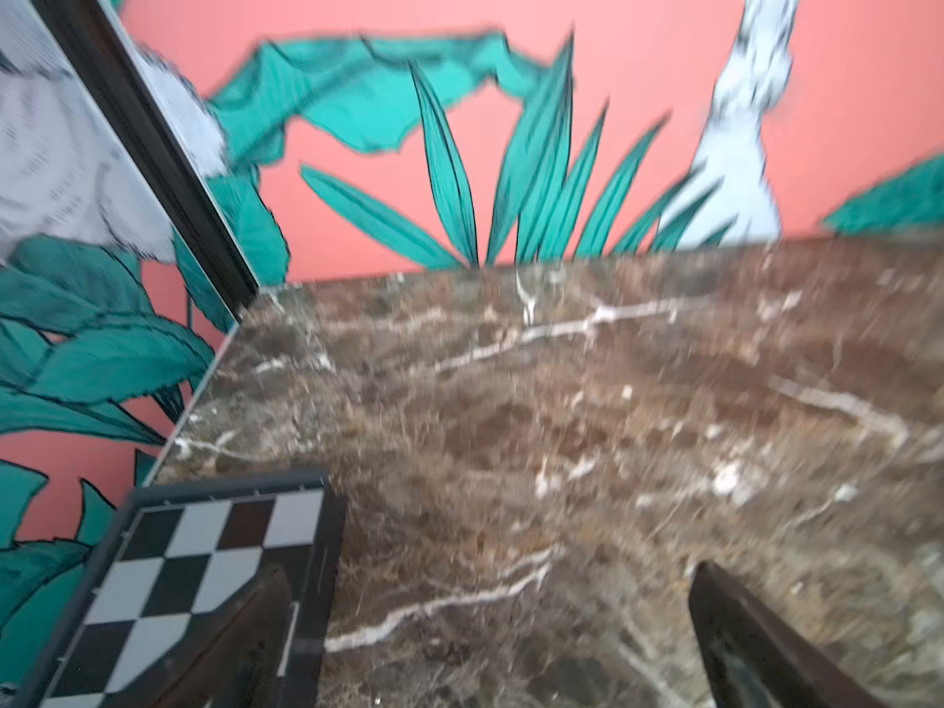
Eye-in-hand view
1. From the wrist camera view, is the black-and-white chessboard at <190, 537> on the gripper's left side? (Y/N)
Y
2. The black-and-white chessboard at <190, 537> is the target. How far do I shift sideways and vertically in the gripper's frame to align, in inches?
6.5 in left, 3.9 in down
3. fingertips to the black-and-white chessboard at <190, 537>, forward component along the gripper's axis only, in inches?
3.8 in
